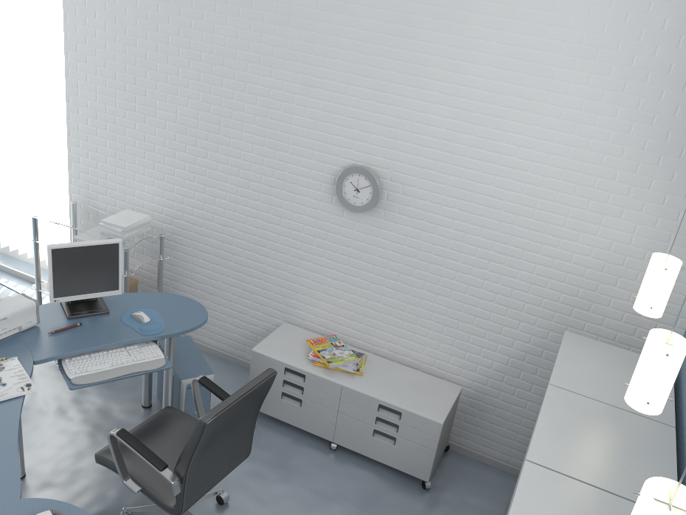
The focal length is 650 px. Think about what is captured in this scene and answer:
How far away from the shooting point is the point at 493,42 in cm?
329

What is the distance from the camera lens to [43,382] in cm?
418

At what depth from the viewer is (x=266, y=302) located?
174 inches

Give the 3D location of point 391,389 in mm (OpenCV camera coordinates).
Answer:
(282, 768, 3806)

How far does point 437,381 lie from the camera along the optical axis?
3949mm

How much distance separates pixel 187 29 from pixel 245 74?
473 mm

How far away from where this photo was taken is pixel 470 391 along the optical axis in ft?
13.0

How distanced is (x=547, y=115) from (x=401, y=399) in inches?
68.2

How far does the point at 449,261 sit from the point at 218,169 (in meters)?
1.61

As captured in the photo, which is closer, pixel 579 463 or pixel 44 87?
pixel 579 463

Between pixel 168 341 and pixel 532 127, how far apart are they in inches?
88.1

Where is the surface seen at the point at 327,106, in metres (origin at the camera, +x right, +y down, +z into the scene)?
(-0.09, -0.87, 3.78)

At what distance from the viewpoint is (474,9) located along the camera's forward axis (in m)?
3.28

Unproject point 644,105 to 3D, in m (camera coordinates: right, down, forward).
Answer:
(1.43, -0.72, 3.10)

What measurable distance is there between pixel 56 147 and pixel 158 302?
187 cm

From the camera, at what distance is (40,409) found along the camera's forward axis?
3952mm

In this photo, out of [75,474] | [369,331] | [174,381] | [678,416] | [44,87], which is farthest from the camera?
[44,87]

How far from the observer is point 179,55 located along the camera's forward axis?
4094 millimetres

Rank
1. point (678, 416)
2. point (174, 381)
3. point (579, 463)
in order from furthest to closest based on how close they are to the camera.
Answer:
point (174, 381) > point (678, 416) > point (579, 463)

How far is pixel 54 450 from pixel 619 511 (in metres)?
2.94

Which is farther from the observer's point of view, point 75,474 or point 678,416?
point 75,474

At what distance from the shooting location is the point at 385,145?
3.71 meters

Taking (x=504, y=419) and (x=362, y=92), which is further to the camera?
(x=504, y=419)
